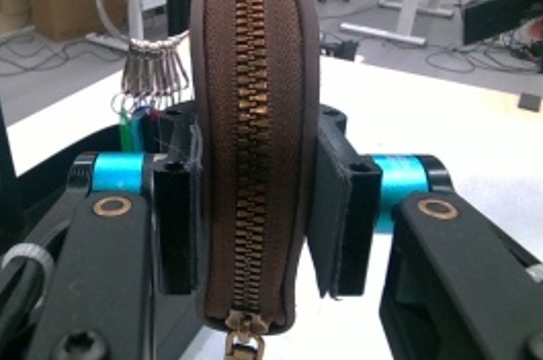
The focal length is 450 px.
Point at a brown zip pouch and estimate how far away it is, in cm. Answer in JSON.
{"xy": [255, 35], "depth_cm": 8.6}
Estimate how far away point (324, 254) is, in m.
0.085
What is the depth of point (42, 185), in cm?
30.8
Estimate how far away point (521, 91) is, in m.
2.003
